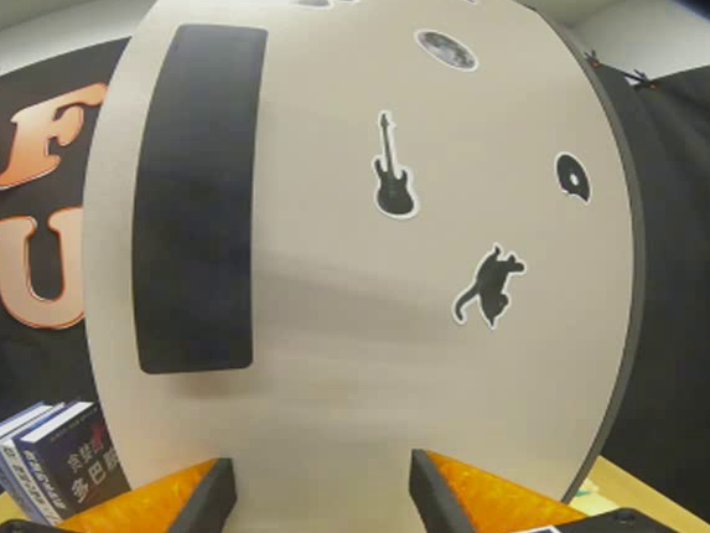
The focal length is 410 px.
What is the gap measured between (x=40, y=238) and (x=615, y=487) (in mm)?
1399

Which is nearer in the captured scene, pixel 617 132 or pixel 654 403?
pixel 617 132

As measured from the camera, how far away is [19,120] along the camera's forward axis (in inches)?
29.36

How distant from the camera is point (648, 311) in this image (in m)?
0.912

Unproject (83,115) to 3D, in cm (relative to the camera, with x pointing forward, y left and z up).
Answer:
(77.6, 64.4, 46.4)

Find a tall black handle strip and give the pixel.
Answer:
[197,197]

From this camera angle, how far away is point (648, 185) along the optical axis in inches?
36.55

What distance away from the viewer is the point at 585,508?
17.90 inches

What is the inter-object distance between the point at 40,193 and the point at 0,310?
0.346 meters

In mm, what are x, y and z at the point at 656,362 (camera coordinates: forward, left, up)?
(889, -867, -262)

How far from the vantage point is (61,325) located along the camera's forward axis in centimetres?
73.6

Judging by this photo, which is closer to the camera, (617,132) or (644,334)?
(617,132)

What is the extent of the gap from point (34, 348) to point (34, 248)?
277 mm

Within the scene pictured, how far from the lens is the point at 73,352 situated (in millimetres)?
738

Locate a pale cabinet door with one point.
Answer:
[358, 360]

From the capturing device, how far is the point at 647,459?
85.3cm

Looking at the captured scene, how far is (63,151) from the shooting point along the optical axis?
762 millimetres

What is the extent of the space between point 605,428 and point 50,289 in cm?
103.3
